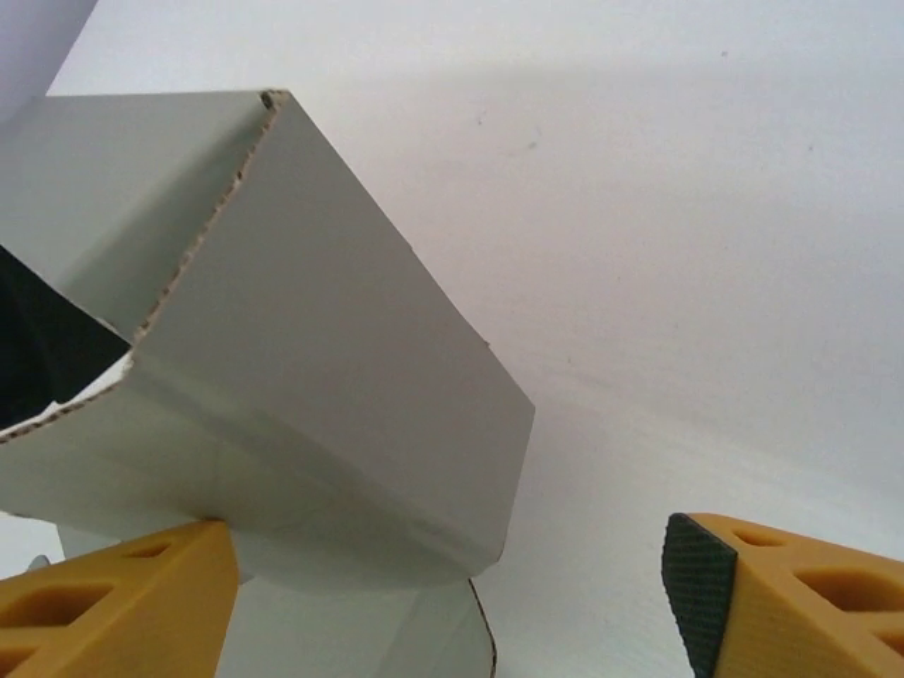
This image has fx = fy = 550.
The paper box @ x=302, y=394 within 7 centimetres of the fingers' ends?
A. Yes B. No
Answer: A.
